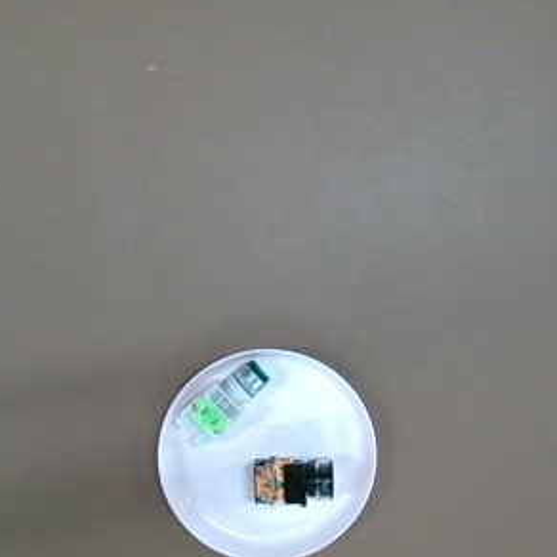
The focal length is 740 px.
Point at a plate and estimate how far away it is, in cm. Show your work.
Location: (309, 414)
Edge pixels: (159, 455), (376, 455)
Size in the image = 376 - 159 = 217 px
Actual size: about 18.4 cm
Distance from the camera = focal length * actual size / size in the image = 740 * 18.4 / 217 = 62.7 cm
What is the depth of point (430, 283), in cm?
62.8
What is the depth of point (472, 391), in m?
0.638
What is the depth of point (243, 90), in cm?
60.9
